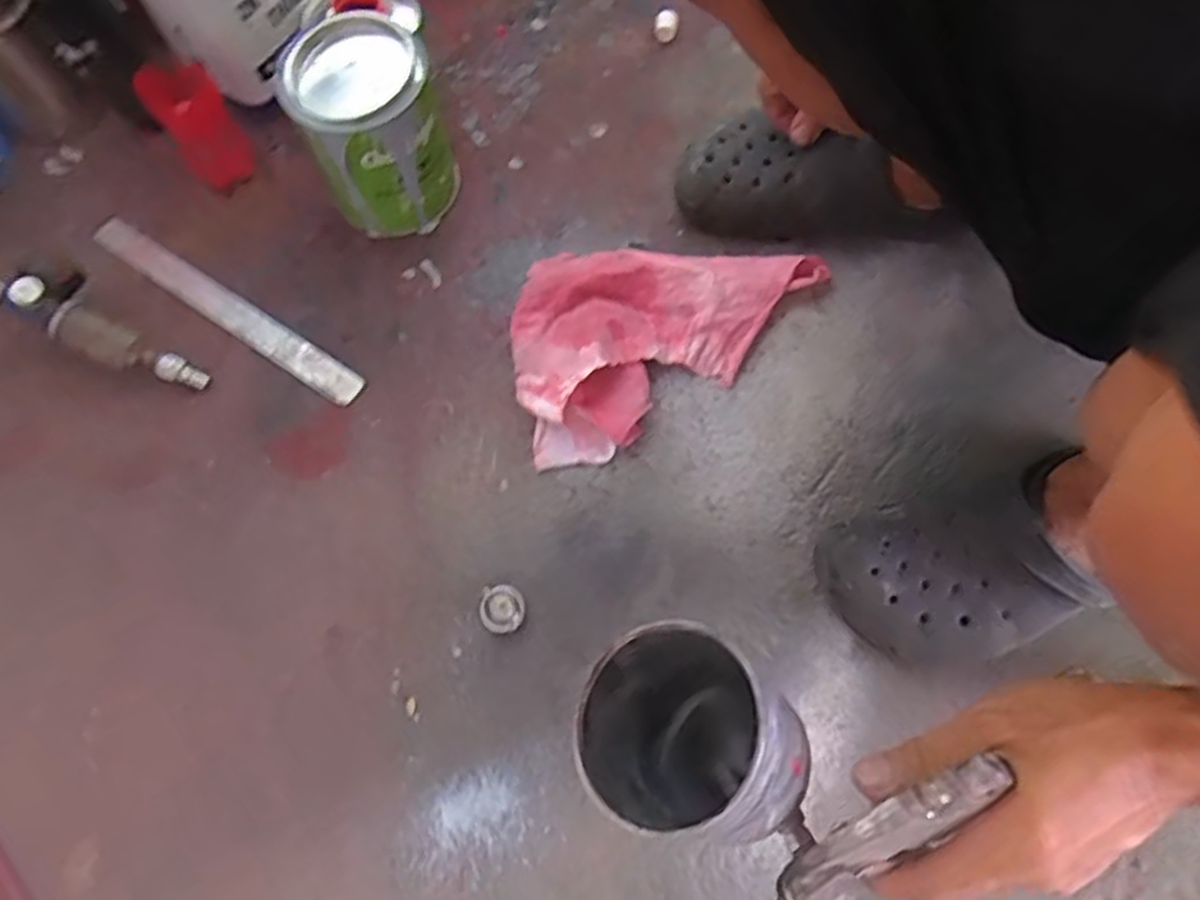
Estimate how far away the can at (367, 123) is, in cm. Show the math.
Endpoints: (321, 20), (438, 225)
Actual size ≈ 18.9 cm
Size in pixels = √((438 − 321)² + (225 − 20)²) = 236 px
Focal length ≈ 780 px
Depth = focal length × actual size / size in pixels = 780 × 18.9 / 236 = 62.5 cm
